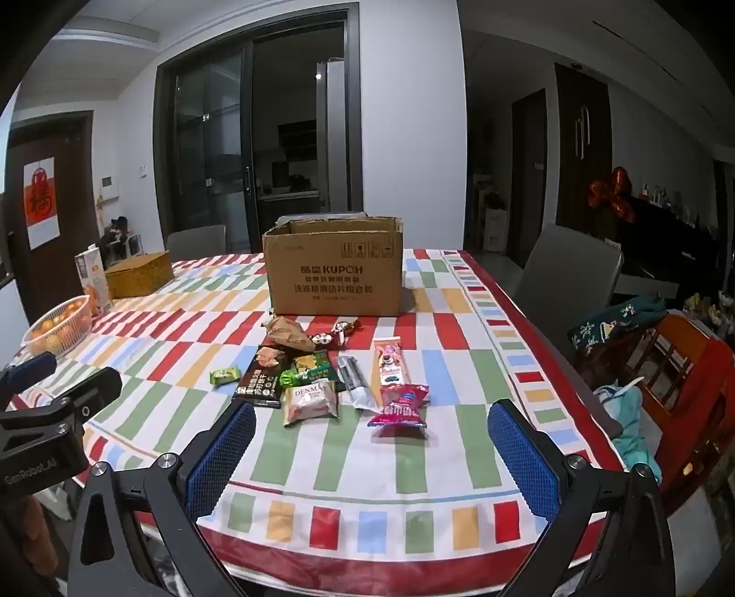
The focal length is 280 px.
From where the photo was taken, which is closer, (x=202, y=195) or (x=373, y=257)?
(x=373, y=257)

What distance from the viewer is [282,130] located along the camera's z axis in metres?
3.089

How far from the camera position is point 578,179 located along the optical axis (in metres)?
1.867

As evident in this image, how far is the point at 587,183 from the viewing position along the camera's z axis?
73.01 inches

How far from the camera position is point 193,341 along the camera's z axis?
0.431 metres

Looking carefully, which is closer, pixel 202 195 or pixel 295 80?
pixel 202 195

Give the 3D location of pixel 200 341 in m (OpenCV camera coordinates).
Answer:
(-0.298, 0.044, 0.430)

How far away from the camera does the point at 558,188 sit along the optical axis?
200.2 centimetres

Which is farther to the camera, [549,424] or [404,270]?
[404,270]

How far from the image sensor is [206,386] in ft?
1.096

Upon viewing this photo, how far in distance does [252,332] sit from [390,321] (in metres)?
0.238

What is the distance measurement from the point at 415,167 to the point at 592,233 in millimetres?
2017

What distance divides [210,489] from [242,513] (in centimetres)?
17.8

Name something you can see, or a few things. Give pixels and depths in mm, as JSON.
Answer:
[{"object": "pink bag", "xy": [400, 407], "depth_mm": 268}, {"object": "small green packet", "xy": [225, 377], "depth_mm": 337}, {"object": "dark biscuit pack", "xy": [262, 379], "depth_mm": 329}, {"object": "open cardboard box", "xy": [333, 276], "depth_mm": 461}, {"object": "Denmark pastry", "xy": [310, 404], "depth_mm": 284}]

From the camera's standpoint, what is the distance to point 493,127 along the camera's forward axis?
311.1 centimetres

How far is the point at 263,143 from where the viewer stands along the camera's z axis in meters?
3.164

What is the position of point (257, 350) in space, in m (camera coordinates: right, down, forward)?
(-0.178, 0.053, 0.413)

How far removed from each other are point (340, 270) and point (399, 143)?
1.291 meters
